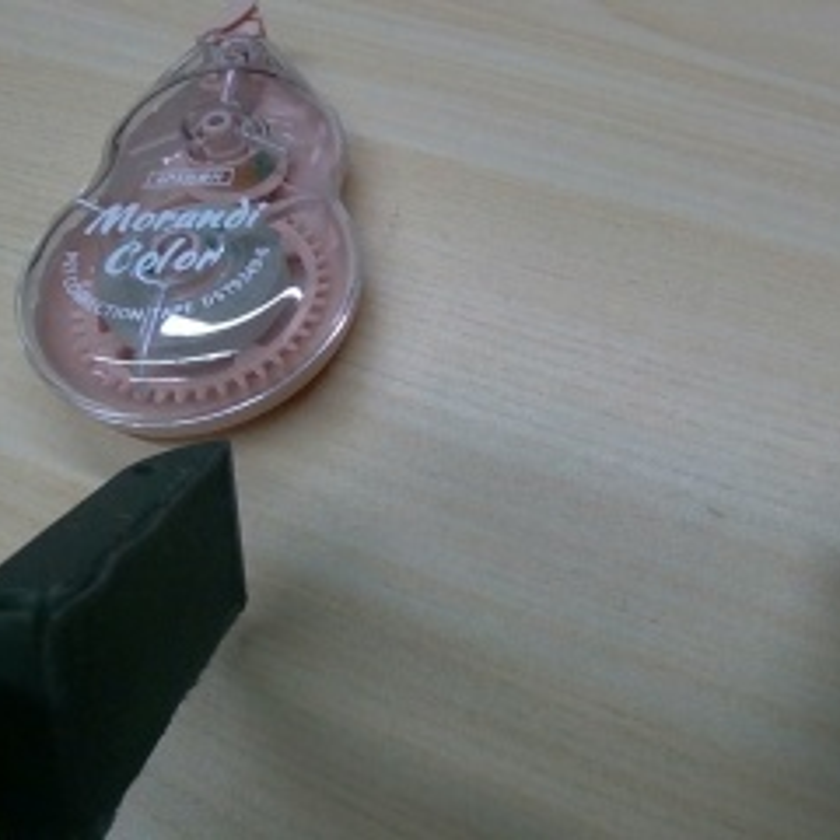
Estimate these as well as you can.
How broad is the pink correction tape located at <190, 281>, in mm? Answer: 67
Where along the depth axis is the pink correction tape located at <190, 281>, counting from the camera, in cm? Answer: 11.4
